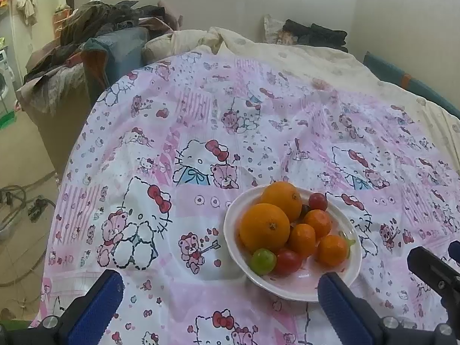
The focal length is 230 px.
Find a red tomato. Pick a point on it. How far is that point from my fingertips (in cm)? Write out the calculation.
Where the fingertips would meet: pixel (219, 267), depth ≈ 13.1 cm
Red tomato: pixel (288, 259), depth ≈ 26.0 cm
Ahead = object depth − fingertip depth = 26.0 − 13.1 = 12.9 cm
Right of the fingertips ≈ 8.1 cm
Down from the fingertips ≈ 2.8 cm
Total distance = √(ahead² + right² + down²) = √(12.9² + 8.1² + 2.8²) = 15.5 cm
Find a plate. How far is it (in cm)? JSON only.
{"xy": [298, 286], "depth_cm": 25.7}
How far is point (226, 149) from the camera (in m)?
0.418
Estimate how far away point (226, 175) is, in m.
0.371
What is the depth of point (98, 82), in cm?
39.8
